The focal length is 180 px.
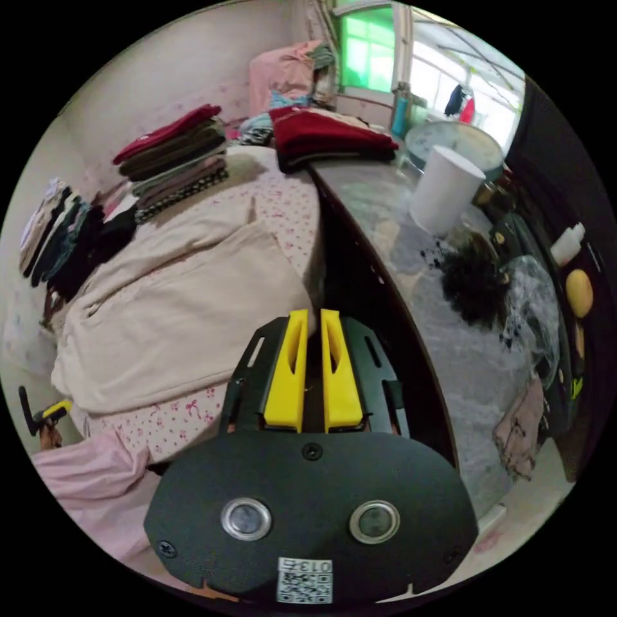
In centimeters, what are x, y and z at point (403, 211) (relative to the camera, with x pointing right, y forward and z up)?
(26.6, 43.0, 29.7)

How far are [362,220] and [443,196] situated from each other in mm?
218

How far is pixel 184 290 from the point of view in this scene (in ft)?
1.365

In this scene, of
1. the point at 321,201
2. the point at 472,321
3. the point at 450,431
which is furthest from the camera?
the point at 321,201

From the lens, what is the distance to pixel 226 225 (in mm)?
492

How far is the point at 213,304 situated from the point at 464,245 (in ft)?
2.327

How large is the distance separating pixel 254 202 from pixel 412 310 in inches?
22.71

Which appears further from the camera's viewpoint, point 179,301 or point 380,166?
point 380,166

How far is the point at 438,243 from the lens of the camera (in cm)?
39.0

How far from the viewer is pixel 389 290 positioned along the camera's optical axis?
37.8 centimetres

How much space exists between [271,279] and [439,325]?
38.6cm

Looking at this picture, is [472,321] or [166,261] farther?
[166,261]

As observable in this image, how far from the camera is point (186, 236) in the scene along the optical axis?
49.1cm

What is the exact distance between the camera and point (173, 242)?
1.601 ft

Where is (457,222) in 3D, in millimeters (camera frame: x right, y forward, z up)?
(393, 351, 250)

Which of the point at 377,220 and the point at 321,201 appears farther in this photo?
the point at 321,201

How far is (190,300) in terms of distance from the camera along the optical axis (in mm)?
405

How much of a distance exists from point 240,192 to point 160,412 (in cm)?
74.3

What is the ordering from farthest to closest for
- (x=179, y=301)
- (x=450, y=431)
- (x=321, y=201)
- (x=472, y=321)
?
(x=321, y=201) > (x=179, y=301) > (x=472, y=321) > (x=450, y=431)

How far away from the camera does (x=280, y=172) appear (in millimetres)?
600

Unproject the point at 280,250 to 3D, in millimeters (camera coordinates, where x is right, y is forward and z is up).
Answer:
(-77, 447, 167)

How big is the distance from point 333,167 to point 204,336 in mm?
678

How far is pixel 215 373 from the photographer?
34.2cm
